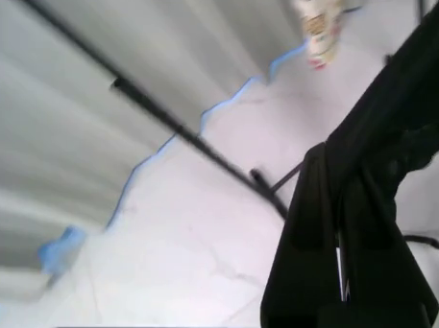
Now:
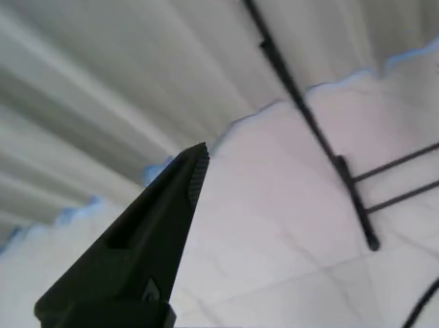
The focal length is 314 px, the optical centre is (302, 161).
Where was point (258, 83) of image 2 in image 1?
[147, 121]
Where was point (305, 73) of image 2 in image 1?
[194, 97]
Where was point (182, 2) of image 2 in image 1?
[21, 56]
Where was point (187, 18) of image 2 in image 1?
[35, 73]
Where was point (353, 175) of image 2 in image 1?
[271, 185]
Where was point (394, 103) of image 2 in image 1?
[288, 104]
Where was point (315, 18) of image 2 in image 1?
[185, 41]
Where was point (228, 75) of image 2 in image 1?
[108, 121]
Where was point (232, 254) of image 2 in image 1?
[171, 308]
